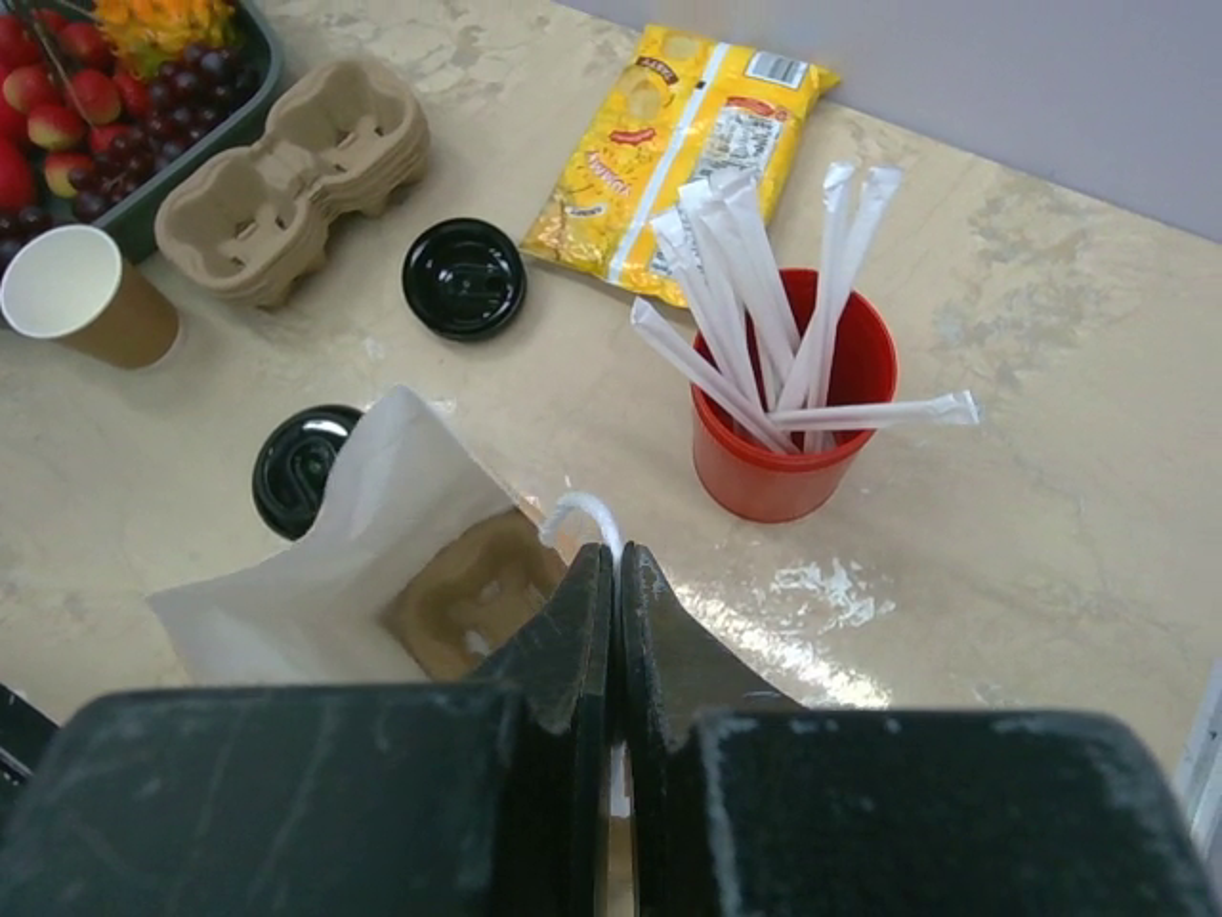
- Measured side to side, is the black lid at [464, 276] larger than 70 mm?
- yes
